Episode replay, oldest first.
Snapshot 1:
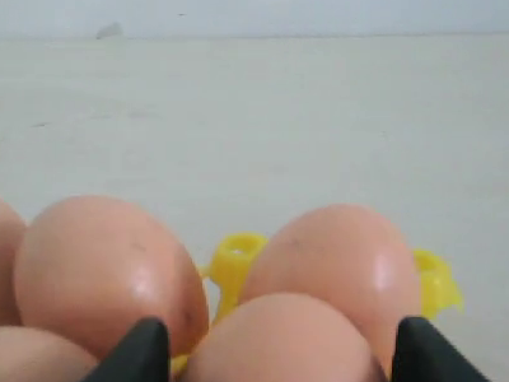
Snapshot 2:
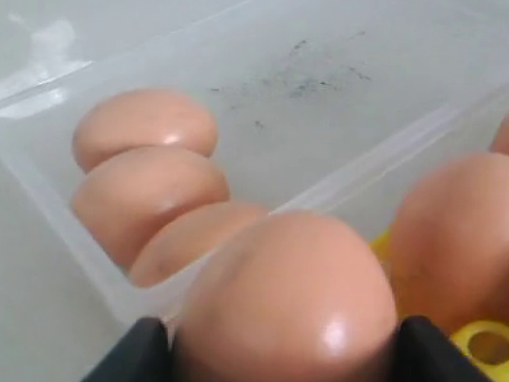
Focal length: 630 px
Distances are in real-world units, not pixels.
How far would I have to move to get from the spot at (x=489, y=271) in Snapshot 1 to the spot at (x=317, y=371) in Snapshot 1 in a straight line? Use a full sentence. distance from the spot at (x=489, y=271) in Snapshot 1 to the spot at (x=317, y=371) in Snapshot 1 is roughly 13.5 centimetres
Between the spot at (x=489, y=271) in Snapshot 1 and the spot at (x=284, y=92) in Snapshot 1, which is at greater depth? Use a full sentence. Comparing the spot at (x=284, y=92) in Snapshot 1 and the spot at (x=489, y=271) in Snapshot 1, the more distant object is the spot at (x=284, y=92) in Snapshot 1.
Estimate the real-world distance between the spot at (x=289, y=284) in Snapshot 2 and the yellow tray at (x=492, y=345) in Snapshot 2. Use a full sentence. The real-world distance between the spot at (x=289, y=284) in Snapshot 2 and the yellow tray at (x=492, y=345) in Snapshot 2 is approximately 6.4 centimetres.
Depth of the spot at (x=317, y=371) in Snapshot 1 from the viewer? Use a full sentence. Measured from the camera, the spot at (x=317, y=371) in Snapshot 1 is 9.7 centimetres away.
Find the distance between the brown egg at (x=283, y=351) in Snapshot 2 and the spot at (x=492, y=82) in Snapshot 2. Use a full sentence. The actual distance between the brown egg at (x=283, y=351) in Snapshot 2 and the spot at (x=492, y=82) in Snapshot 2 is close to 14.4 centimetres.
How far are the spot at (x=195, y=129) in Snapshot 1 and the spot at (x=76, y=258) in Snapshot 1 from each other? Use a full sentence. Between the spot at (x=195, y=129) in Snapshot 1 and the spot at (x=76, y=258) in Snapshot 1, the distance is 18.4 centimetres.
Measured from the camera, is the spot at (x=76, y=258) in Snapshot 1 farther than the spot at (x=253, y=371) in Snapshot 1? yes
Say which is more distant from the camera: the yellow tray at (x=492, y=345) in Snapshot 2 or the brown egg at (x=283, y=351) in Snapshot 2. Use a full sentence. Of the pair the yellow tray at (x=492, y=345) in Snapshot 2 and the brown egg at (x=283, y=351) in Snapshot 2, the one farther out is the yellow tray.
